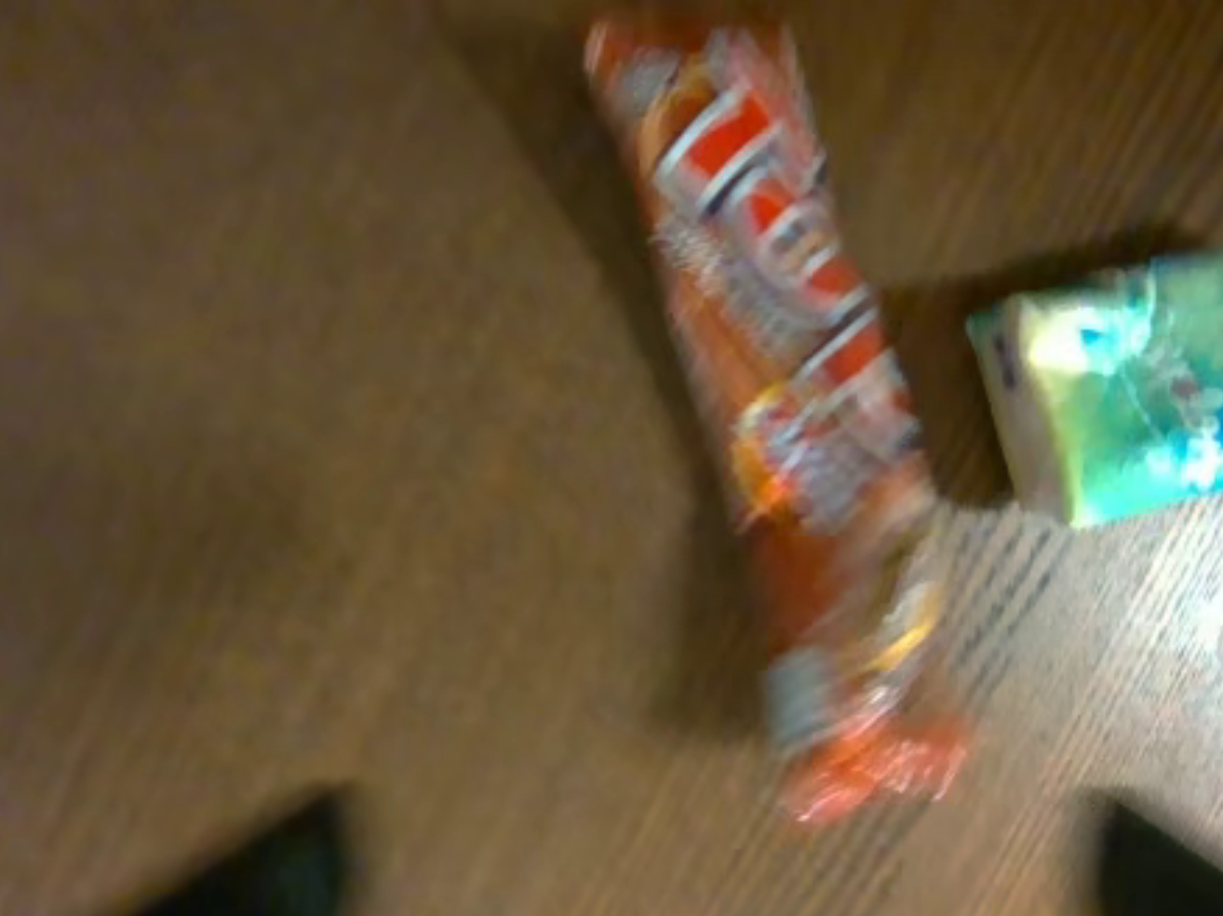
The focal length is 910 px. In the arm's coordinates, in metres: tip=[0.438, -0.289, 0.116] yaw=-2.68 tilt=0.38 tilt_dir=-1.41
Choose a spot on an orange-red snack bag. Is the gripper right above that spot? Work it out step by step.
Orange-red snack bag: pixel (799, 392)
Going straight down, the gripper lands at: (656, 610)
Error right in the picture ≈ 0.029 m
Error up in the picture ≈ 0.051 m
Picture right, in the arm's axes = (cos(yaw), sin(yaw)) = (cos(-2.68), sin(-2.68)) = (-0.895, -0.445)
Picture up, in the arm's axes = (-sin(yaw), cos(yaw)) = (0.445, -0.895)
Move = error right · picture right + error up · picture up = 0.029 · (-0.895, -0.445) + 0.051 · (0.445, -0.895) = (-0.003, -0.059) m
New position = tip + move = (0.438, -0.289) + (-0.003, -0.059) = (0.435, -0.348) m
Length of the move = √((-0.003)² + (-0.059)²) = 0.059 m
Lined up (within 0.02 m)? 0.059 ≥ 0.02, so no
